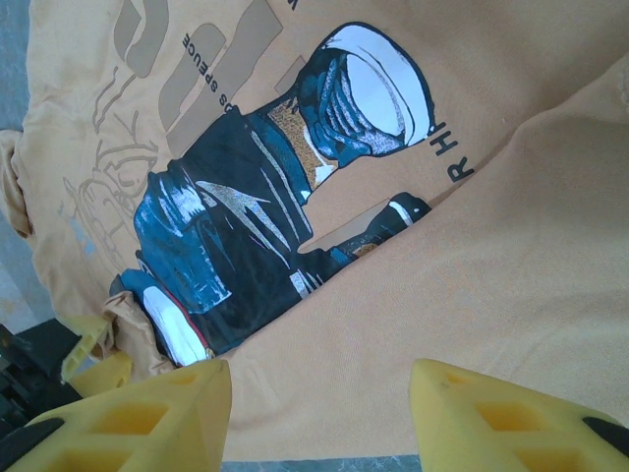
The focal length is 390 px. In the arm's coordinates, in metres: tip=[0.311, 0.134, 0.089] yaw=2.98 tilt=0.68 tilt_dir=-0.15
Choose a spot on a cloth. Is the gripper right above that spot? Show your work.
Cloth: at (503, 285)
Spot straight below the gripper: (440, 261)
Offset right in the image: about 0.023 m
Offset up in the image: about -0.002 m
Image right, in the arm's axes = (cos(yaw), sin(yaw)) = (cos(2.98), sin(2.98)) = (-0.987, 0.161)
Image up, in the arm's axes = (-sin(yaw), cos(yaw)) = (-0.161, -0.987)
Move = offset right * image right + offset up * image up = 0.023 * (-0.987, 0.161) + (-0.002) * (-0.161, -0.987) = (-0.022, 0.006) m
New position = tip + move = (0.311, 0.134) + (-0.022, 0.006) = (0.289, 0.140) m
Distance to move = sqrt((-0.022)^2 + 0.006^2) = 0.023 m
Lined up (within 0.02 m)? 0.023 >= 0.02, so no
